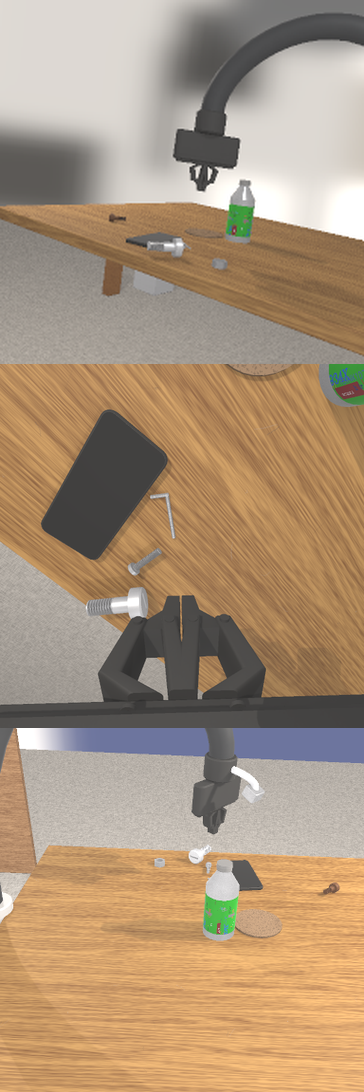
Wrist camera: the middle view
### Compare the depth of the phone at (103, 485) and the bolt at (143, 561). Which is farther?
bolt

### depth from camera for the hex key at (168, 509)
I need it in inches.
9.4

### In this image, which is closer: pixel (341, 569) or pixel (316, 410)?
pixel (316, 410)

